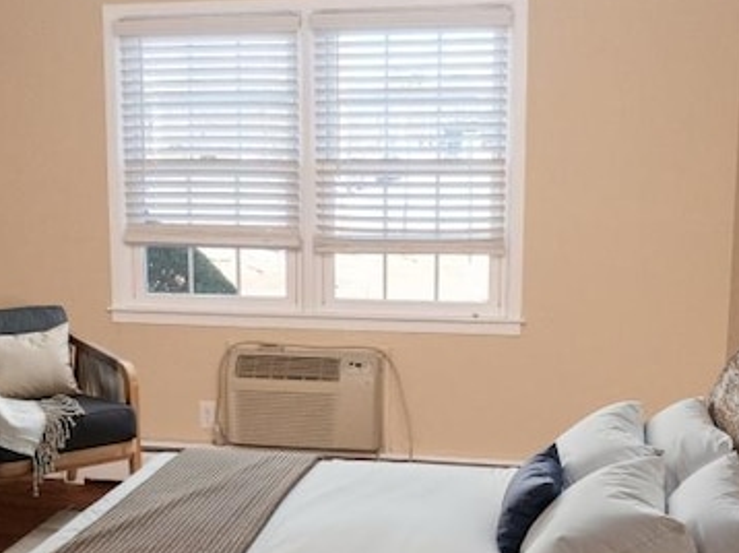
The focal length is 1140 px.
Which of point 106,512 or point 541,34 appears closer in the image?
point 106,512

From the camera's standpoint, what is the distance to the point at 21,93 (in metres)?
5.34

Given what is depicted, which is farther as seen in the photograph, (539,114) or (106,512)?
(539,114)

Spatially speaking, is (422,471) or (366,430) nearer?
(422,471)

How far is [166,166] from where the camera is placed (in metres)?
5.34

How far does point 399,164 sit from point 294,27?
2.51 feet

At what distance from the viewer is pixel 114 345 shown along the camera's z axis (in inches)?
214

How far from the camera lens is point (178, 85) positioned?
5.29m

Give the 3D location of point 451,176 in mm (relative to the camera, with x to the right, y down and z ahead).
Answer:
(358, -442, 5125)

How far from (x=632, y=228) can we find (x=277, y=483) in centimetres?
219

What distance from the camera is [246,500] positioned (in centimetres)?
337

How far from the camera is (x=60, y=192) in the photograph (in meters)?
5.37

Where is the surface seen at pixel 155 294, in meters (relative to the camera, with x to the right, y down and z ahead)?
(-1.04, 0.08, 5.47)

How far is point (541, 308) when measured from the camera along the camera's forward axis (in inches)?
200

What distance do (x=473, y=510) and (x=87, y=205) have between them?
2.85 metres

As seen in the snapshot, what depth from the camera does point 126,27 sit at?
525 centimetres

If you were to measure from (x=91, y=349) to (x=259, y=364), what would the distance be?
77cm

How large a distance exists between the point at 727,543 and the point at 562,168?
273cm

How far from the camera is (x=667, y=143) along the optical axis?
4.92 meters

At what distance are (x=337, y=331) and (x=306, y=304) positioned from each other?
0.20 meters

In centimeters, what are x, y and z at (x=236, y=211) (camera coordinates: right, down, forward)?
(-62, -30, 531)
